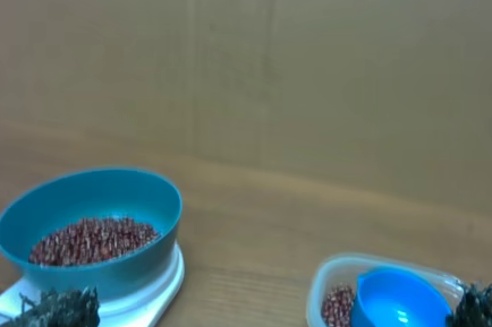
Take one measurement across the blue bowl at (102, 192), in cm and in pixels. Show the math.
Actual size ≈ 16.6 cm
Edge pixels: (2, 213), (174, 244)
Size in pixels = √((174 - 2)² + (244 - 213)²) = 175 px
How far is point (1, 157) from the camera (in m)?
0.634
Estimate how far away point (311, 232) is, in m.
0.529
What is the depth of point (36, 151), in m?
0.666
